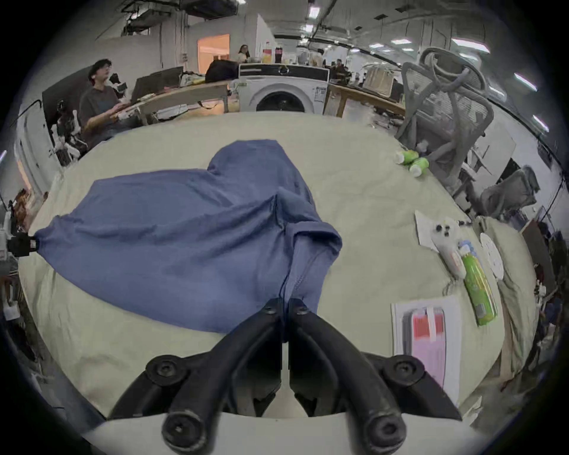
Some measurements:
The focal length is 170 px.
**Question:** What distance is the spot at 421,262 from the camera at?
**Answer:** The depth is 21.9 centimetres.

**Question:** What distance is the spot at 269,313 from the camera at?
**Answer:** The depth is 8.6 centimetres.

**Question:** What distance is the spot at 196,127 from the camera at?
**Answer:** The depth is 54.0 centimetres.

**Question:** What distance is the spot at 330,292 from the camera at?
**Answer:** The depth is 18.8 centimetres.

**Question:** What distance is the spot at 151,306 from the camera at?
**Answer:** The depth is 14.3 centimetres.

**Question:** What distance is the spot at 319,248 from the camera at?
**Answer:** The depth is 19.5 centimetres.

